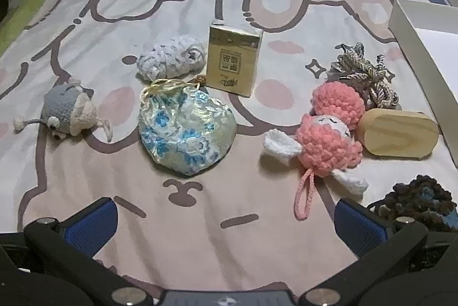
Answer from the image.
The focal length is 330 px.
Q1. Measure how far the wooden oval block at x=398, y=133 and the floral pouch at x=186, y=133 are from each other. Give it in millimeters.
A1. 207 mm

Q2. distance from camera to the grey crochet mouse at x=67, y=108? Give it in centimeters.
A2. 29.7 cm

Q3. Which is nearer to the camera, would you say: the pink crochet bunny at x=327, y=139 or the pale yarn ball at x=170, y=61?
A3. the pink crochet bunny

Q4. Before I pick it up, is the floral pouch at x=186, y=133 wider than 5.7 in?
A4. nope

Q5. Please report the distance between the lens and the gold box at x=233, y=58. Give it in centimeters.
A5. 33.9 cm

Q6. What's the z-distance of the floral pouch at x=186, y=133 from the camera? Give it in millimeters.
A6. 296 mm

